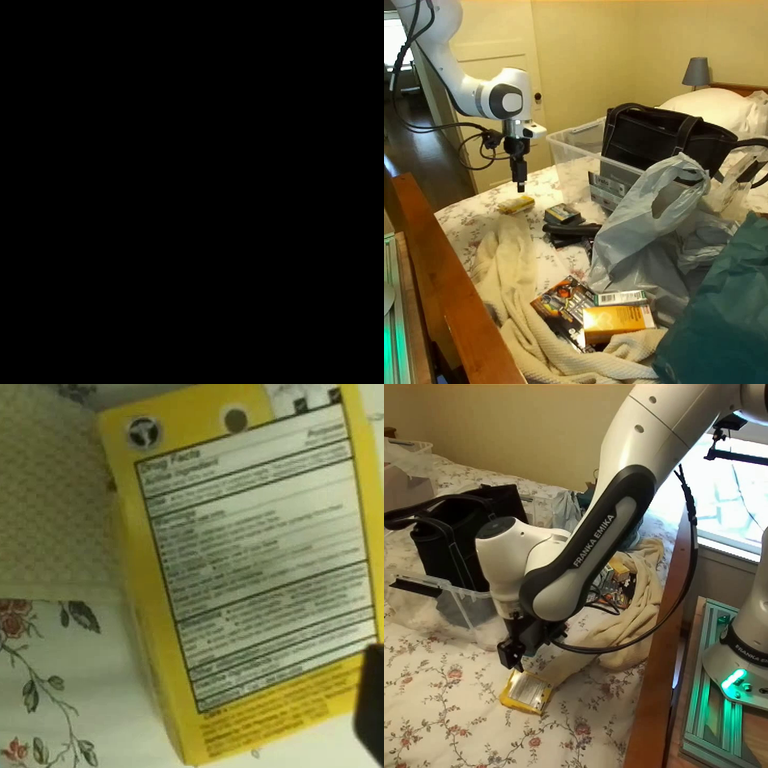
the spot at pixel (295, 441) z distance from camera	23.5 cm.
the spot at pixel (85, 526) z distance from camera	24.7 cm.
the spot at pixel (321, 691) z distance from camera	25.5 cm.
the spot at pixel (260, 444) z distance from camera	23.2 cm.
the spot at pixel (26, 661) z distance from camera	27.0 cm.
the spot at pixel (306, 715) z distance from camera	25.4 cm.
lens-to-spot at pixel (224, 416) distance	22.8 cm.
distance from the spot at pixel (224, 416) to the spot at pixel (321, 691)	9.2 cm.
